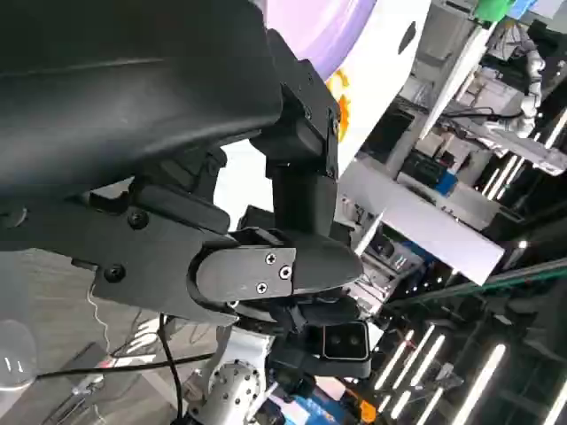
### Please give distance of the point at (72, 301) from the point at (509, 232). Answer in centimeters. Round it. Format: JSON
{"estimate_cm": 510}

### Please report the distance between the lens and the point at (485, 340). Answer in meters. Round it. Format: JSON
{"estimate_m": 3.91}

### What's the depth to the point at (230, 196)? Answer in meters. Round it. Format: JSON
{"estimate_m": 0.38}

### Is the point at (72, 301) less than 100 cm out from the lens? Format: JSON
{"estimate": false}

